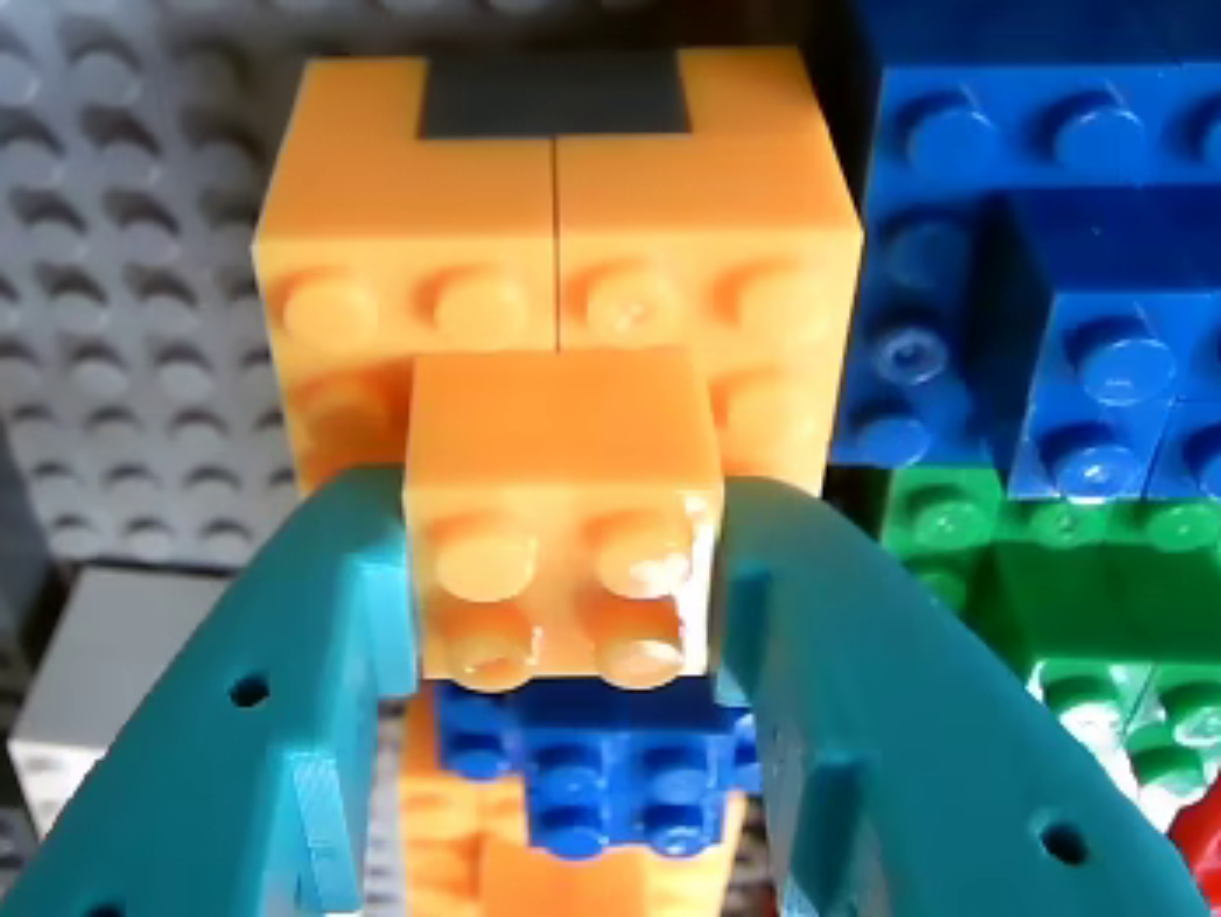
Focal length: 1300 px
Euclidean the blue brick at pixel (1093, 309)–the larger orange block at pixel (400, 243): 4 centimeters
